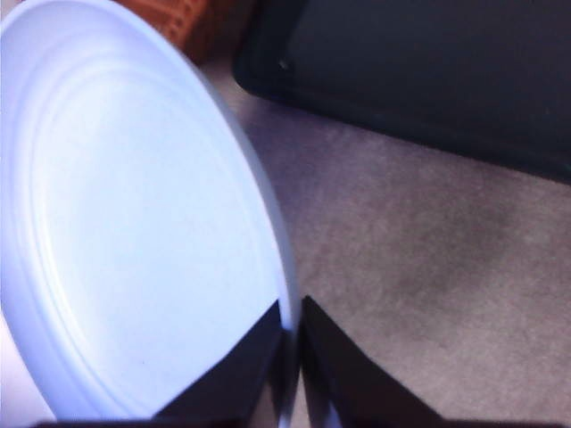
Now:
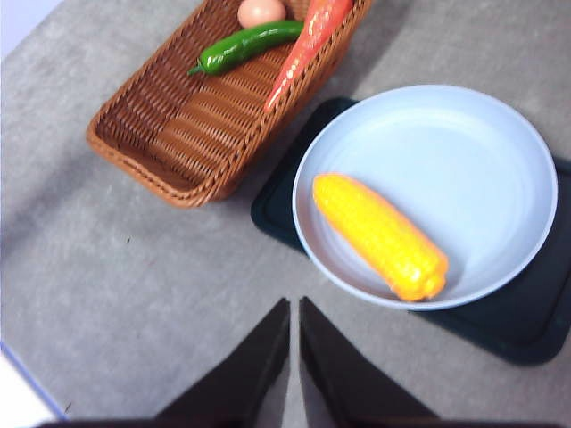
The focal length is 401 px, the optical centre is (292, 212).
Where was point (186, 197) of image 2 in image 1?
hidden
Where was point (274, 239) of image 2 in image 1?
[264, 99]
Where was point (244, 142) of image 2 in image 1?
out of view
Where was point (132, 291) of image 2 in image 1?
hidden
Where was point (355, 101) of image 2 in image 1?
out of view
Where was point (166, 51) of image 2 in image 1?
out of view
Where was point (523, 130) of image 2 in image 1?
out of view
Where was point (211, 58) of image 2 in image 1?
out of view
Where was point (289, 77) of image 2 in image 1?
out of view
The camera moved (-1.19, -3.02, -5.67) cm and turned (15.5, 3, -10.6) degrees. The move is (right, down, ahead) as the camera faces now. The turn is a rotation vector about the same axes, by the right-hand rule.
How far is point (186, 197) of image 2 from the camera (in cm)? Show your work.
Same point in image 1: hidden, so can't triangulate
Depth ≈ 33.9 cm
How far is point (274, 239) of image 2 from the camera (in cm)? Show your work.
Same point in image 1: (264, 99)
Lens distortion: small
Corrected for the turn = (264, 99) rotated by (-15.5, -3, 10.6) degrees = (255, 205)
Parallax in y = 205 - 239 = -34 px
Pixels from centre = 205 - 212 = -7 px
Depth = (focal length × move down - pixels from centre × move ahead) / parallax = (401 × (-3.02) - (-7) × (-5.67)) / (-34) = (-1211.02 - 39.69) / (-34) = -1250.71 / (-34) = 36.8 cm
